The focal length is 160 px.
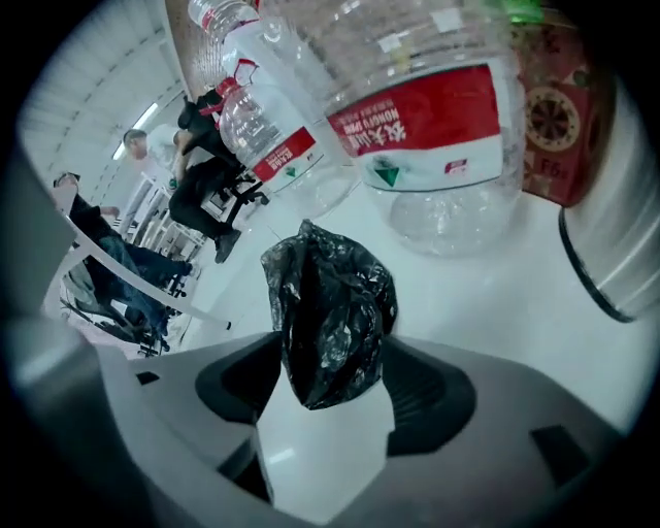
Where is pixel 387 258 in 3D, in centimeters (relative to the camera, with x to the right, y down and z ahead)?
(10.2, -0.5, 27.9)

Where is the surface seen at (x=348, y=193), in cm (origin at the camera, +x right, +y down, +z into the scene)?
(5.1, -22.3, 48.2)

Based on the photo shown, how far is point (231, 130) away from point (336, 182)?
0.337 meters

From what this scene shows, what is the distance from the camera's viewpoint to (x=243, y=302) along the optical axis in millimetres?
484

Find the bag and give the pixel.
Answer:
(330,304)

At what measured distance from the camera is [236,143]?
0.314m

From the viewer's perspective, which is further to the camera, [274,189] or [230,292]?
[230,292]

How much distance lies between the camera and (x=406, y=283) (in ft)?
0.765

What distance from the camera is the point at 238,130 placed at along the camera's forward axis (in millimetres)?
288

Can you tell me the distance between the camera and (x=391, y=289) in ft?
0.773

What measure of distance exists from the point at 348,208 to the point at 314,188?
12.0 cm

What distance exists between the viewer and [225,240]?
939 millimetres

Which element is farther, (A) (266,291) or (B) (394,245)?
(A) (266,291)

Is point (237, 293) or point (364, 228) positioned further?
point (237, 293)

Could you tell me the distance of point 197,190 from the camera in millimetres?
769

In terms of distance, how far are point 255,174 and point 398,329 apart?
1.677ft

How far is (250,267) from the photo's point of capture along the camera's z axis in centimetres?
59.8

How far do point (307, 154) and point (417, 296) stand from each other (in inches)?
16.57
